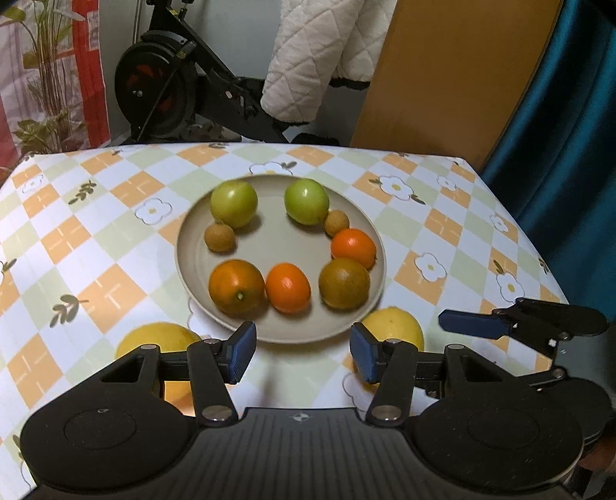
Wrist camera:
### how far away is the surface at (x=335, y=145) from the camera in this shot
approx. 120.1 cm

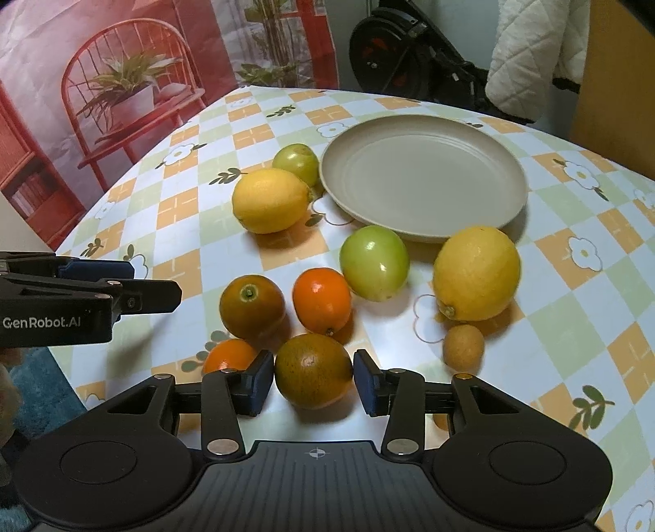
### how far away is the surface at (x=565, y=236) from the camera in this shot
approx. 20.8 cm

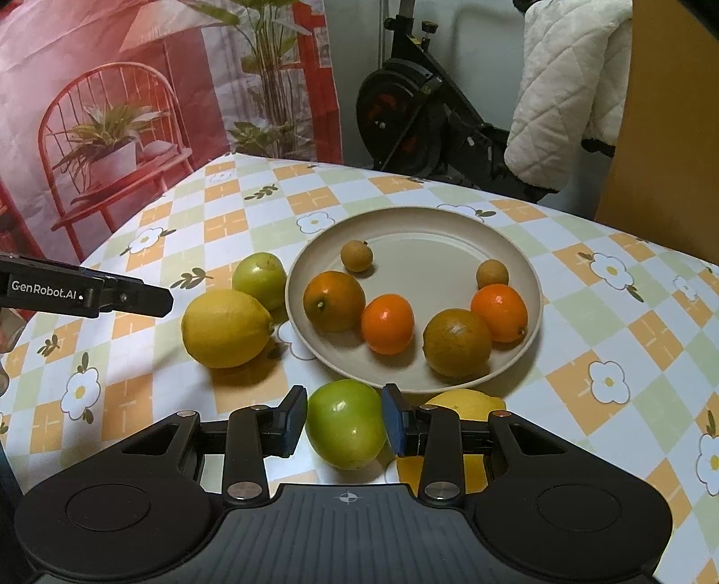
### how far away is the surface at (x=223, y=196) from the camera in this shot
approx. 43.8 cm

